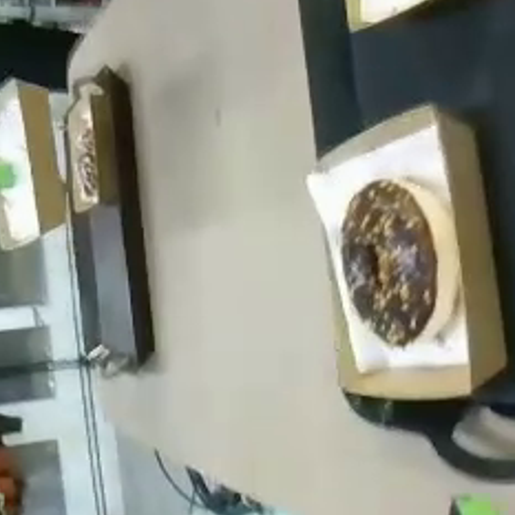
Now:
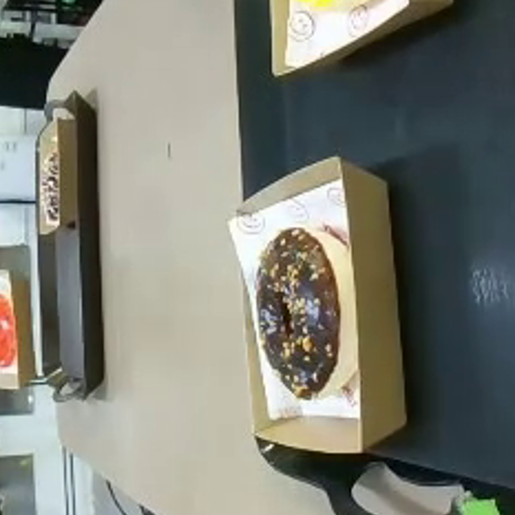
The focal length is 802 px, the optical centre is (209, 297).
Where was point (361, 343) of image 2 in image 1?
[462, 288]
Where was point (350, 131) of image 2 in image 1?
[430, 83]
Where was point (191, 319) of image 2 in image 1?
[253, 283]
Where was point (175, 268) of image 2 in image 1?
[232, 234]
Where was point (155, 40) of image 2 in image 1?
[194, 8]
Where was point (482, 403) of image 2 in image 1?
out of view
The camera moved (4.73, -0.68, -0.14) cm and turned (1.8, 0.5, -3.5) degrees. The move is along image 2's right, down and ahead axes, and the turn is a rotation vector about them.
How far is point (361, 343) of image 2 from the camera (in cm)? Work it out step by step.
Match in image 1: (462, 288)
Lens distortion: too large to triangulate
Depth by eye ≈ 38.1 cm
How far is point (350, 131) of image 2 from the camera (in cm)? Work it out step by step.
Match in image 1: (430, 83)
Lens distortion: too large to triangulate
Depth by eye ≈ 43.3 cm
